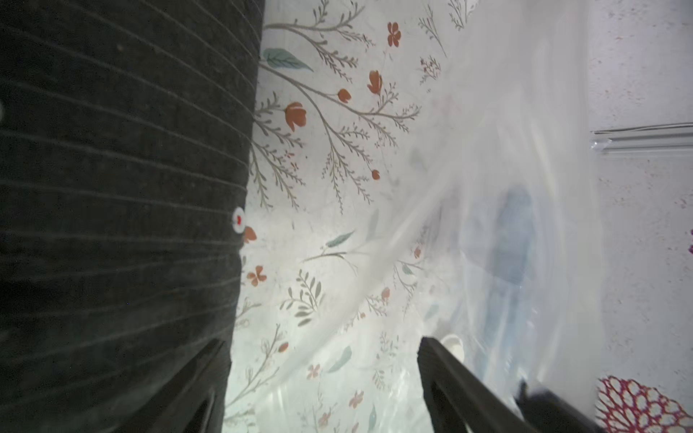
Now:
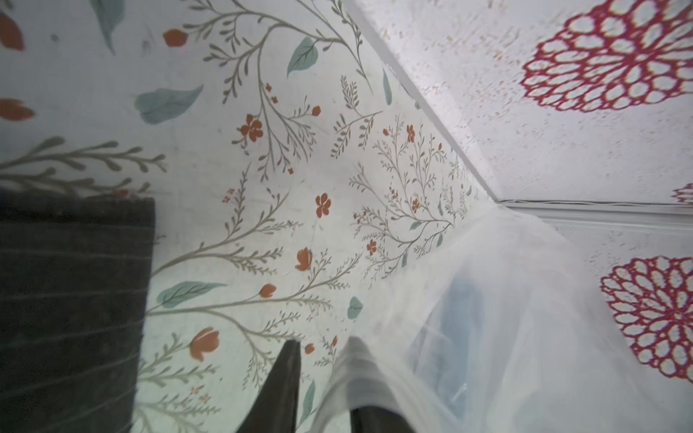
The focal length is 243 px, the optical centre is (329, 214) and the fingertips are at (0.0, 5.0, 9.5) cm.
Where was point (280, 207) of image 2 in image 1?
[357, 17]
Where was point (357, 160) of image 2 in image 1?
[427, 1]
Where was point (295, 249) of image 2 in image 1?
[368, 68]
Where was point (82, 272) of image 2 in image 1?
out of view
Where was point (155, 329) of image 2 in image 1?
[262, 81]
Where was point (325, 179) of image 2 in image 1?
[397, 7]
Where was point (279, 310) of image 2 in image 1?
[353, 121]
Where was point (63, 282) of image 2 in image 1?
out of view
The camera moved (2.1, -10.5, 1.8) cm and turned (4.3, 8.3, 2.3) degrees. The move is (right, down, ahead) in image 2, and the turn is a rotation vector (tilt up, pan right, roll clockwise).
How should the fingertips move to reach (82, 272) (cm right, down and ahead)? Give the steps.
Match in image 1: out of view, so can't triangulate
Depth ≈ 8.9 cm
Right of the camera = (x − centre x) × depth ÷ focal length = (82 − 329) × 8.9 ÷ 243 = -9.0 cm
Down from the camera = (y − centre y) × depth ÷ focal length = (272 − 214) × 8.9 ÷ 243 = 2.1 cm
Offset = (right, down, depth) − fingertips = (-9.0, 2.1, 8.9) − (0.0, 5.0, 9.5) = (-9.0, -2.9, -0.6) cm
Would the fingertips close on that exact spot? no
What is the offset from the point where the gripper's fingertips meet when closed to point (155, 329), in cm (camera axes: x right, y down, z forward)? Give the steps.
Match in image 1: (262, 81)
Lens distortion: small
Without the rotation = (262, 81) rotated by (-4.3, -8.3, -2.3) degrees = (221, 101)
Disparity in y = 101 − 329 = -228 px
Pixels from centre = 101 − 214 = -113 px
Depth = (focal length × move down − pixels from centre × move ahead) ÷ disparity = (243 × (-10.5) − (-113) × 1.8) ÷ (-228) = (-2551.5 − (-203.4)) ÷ (-228) = -2348.1 ÷ (-228) = 10.3 cm
Right of the camera ≈ -7.4 cm
Down from the camera ≈ 4.6 cm
Offset = (right, down, depth) − fingertips = (-7.4, 4.6, 10.3) − (0.0, 5.0, 9.5) = (-7.4, -0.4, 0.8) cm
Would the fingertips close on that exact spot? no
